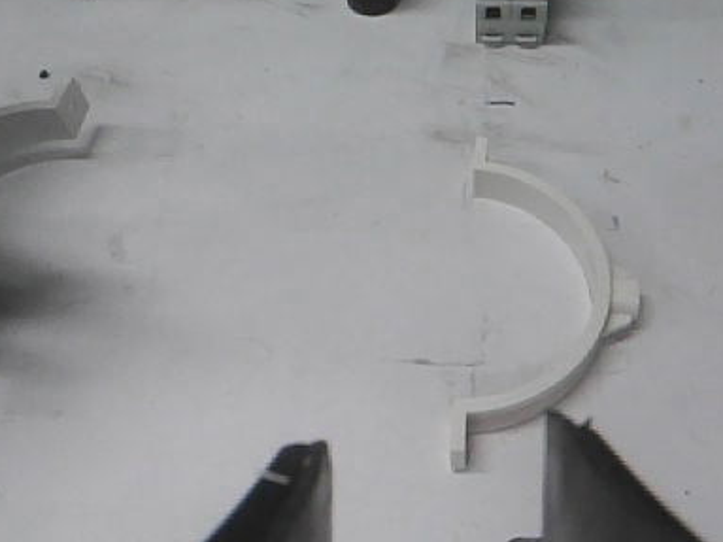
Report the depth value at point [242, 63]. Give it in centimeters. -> The camera is 48.3cm from point [242, 63].
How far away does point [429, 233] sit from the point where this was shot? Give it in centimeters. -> Point [429, 233] sits about 41.7cm away.
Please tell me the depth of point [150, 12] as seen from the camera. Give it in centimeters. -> 50.8cm.
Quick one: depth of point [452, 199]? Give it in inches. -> I'd estimate 16.8in.
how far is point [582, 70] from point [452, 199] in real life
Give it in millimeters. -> My estimate is 103mm.
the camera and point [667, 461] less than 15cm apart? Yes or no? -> No.
